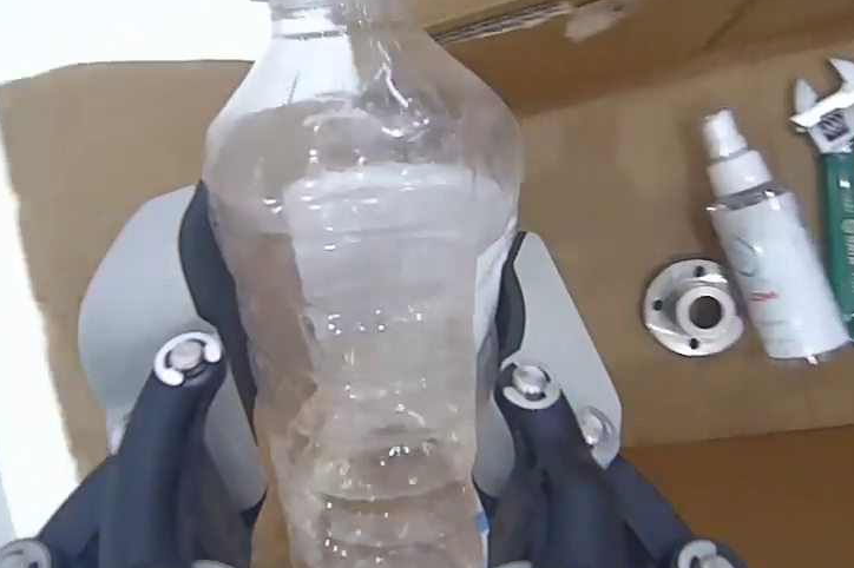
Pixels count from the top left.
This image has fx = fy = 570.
From the middle of the image, which direction, right or left, should a sideways sweep go so that it meets the white spray bottle seen at (768, 255) on its way to the border? right
If this photo were rotated 180 degrees, would the metal flange end up right of centre? no
